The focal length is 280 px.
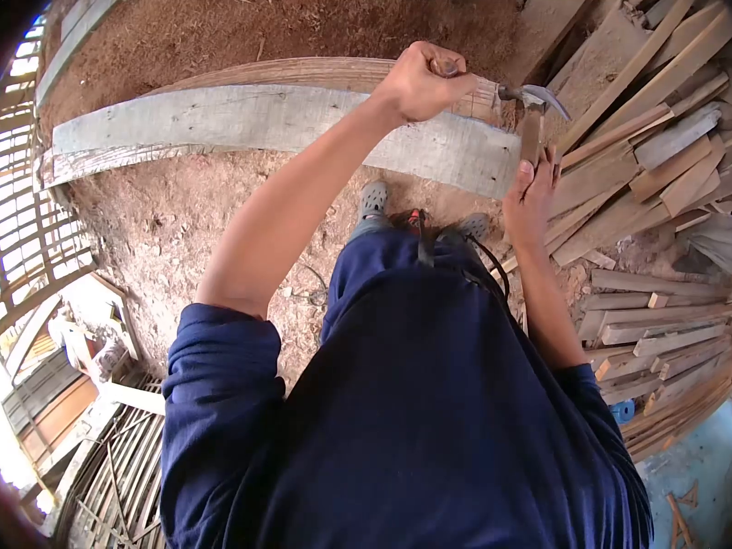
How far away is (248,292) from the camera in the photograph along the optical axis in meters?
0.25

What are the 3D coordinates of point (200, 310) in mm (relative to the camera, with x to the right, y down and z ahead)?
(-142, 30, 209)

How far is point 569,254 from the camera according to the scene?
1271mm

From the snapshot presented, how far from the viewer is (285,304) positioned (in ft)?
5.20

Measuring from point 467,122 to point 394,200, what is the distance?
952 mm

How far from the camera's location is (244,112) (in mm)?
385

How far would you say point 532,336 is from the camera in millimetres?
361

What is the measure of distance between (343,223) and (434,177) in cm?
99.9

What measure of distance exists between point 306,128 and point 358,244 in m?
0.23

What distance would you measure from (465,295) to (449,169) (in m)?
0.20

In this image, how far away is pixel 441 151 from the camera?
0.38 meters

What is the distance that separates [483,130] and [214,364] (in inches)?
16.98

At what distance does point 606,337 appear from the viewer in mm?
1278

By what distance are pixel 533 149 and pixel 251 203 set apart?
13.71 inches

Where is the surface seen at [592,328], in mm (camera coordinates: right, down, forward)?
(1476, 357, 1383)

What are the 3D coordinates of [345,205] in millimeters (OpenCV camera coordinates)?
(-100, -329, 1320)

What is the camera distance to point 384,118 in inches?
9.66

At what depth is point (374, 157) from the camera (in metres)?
0.40
